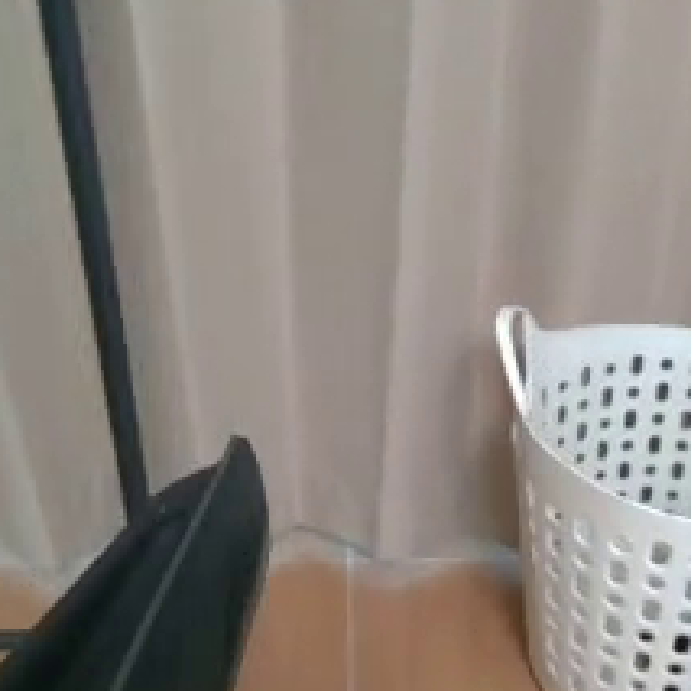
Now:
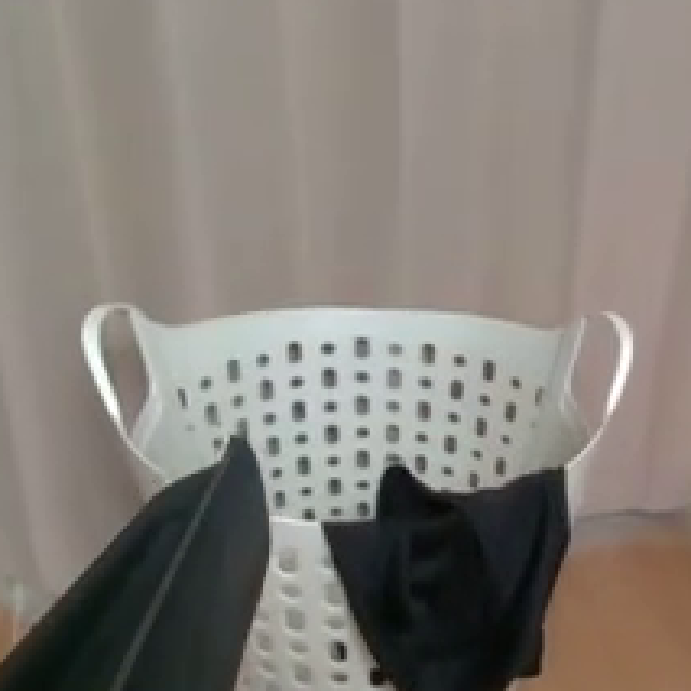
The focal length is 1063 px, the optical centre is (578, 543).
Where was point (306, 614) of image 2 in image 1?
[663, 606]
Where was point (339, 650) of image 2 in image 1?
[682, 643]
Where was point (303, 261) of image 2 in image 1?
[662, 282]
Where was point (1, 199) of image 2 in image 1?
[428, 207]
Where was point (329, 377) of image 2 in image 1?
[662, 391]
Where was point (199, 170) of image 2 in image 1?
[597, 193]
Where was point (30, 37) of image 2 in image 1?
[480, 68]
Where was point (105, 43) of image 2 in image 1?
[540, 77]
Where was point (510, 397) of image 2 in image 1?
out of view
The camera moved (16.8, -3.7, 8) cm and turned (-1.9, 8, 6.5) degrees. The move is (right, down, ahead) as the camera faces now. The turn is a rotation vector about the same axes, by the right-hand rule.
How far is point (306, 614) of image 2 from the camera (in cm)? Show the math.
Same point in image 1: (663, 606)
Lens distortion: small
Without the rotation = (663, 606) rotated by (1.9, -8, -6.5) degrees = (519, 569)
Parallax in x = 519 − 306 = 213 px
Pixels from centre = 519 − 578 = -59 px
Depth = (focal length × move right − pixels from centre × move ahead) ÷ parallax = (1063 × 16.8 − (-59) × 8) ÷ 213 = (17858.4 − (-472)) ÷ 213 = 18330.4 ÷ 213 = 86.1 cm
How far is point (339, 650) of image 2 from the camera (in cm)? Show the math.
Same point in image 1: (682, 643)
Lens distortion: small
Without the rotation = (682, 643) rotated by (1.9, -8, -6.5) degrees = (542, 603)
Parallax in x = 542 − 339 = 203 px
Pixels from centre = 542 − 578 = -36 px
Depth = (focal length × move right − pixels from centre × move ahead) ÷ parallax = (1063 × 16.8 − (-36) × 8) ÷ 203 = (17858.4 − (-288)) ÷ 203 = 18146.4 ÷ 203 = 89.4 cm
